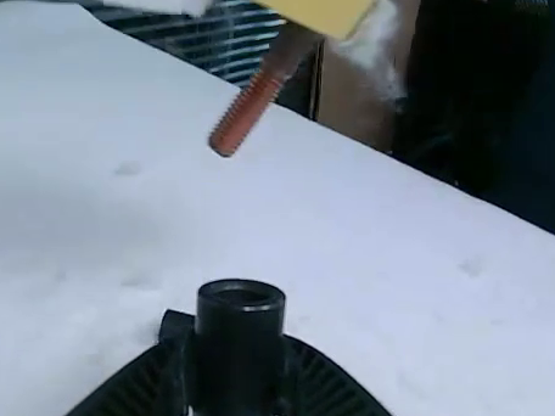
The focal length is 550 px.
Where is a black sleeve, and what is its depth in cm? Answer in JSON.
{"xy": [239, 365], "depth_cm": 12.1}
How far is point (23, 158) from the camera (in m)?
0.380
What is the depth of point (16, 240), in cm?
31.0
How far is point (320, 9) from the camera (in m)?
0.130
